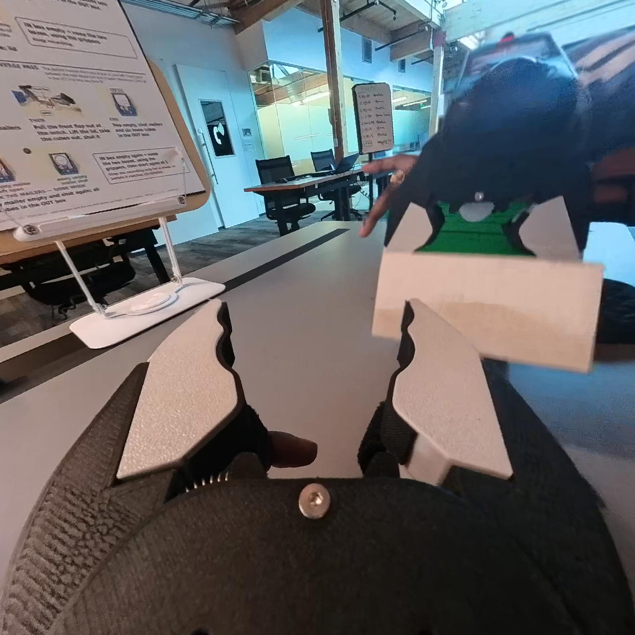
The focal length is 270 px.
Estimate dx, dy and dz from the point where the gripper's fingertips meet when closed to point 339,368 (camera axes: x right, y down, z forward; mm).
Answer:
(24, 63, 130)

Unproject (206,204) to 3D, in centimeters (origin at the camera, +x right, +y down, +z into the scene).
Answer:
(-195.7, -199.2, 470.0)

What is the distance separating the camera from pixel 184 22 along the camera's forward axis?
3.893 meters

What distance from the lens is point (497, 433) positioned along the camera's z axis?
0.212 ft

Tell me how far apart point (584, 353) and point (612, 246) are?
501 millimetres

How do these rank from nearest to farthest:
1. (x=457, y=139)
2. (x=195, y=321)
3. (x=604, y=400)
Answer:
(x=195, y=321) < (x=457, y=139) < (x=604, y=400)

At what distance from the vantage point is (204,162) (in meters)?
4.567

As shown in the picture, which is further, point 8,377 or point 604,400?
point 8,377

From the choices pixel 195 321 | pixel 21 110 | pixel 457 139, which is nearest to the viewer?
pixel 195 321

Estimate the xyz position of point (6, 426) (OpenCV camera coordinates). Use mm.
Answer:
(-310, 109, 266)

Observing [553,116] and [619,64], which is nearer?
[553,116]

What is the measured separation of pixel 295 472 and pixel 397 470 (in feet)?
0.504

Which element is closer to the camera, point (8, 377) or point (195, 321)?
point (195, 321)

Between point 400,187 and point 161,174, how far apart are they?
1.343ft

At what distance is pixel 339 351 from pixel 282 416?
99mm

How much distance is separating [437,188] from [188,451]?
209 millimetres

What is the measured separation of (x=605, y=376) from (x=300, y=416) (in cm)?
25.7

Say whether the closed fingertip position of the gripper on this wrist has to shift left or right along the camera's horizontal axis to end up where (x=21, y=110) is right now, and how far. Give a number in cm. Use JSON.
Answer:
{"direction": "left", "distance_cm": 35.6}

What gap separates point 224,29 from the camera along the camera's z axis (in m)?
4.346

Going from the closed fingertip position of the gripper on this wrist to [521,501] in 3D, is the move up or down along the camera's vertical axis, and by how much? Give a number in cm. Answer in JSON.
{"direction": "down", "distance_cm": 4.6}

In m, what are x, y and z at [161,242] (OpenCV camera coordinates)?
(-2.591, -1.245, 4.426)

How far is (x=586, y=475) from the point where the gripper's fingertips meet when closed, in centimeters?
19.6

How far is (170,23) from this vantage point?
3.774 meters

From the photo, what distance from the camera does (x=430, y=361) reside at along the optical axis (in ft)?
0.283

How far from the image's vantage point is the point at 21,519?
0.607 ft

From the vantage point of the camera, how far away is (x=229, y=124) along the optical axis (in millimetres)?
4762

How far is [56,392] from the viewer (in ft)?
0.998
